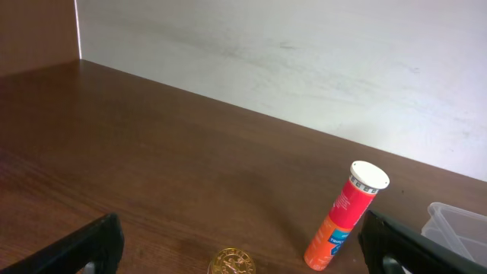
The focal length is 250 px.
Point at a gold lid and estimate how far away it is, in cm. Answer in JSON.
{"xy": [232, 262], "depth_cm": 26.1}
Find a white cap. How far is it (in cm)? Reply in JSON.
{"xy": [369, 174], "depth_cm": 21.4}
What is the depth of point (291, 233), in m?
0.318
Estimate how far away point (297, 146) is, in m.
0.525
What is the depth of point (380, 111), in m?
0.570
